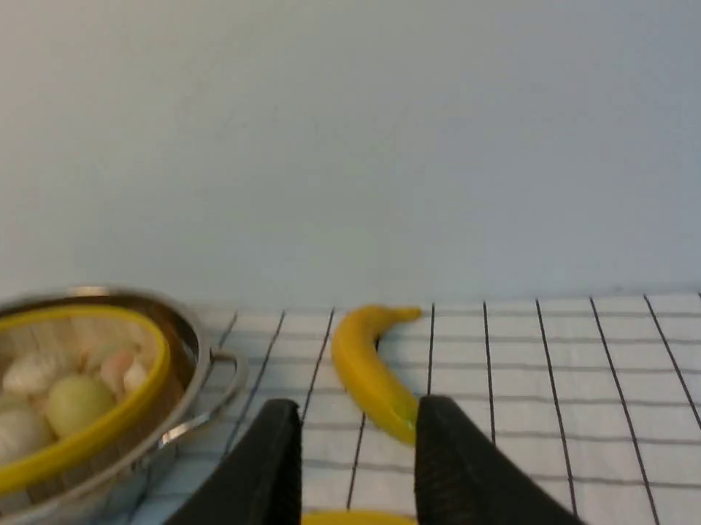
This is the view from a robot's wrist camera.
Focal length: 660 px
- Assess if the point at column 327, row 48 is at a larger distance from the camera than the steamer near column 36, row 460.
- yes
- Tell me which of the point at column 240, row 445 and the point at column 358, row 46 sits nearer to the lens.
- the point at column 240, row 445
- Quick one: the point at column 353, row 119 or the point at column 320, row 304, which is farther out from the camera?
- the point at column 320, row 304
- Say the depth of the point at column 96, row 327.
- 20.5 inches
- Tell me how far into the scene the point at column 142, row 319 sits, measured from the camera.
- 20.2 inches
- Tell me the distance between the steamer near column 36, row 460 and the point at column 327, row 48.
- 13.5 inches
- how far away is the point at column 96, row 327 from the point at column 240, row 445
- 18.3 inches
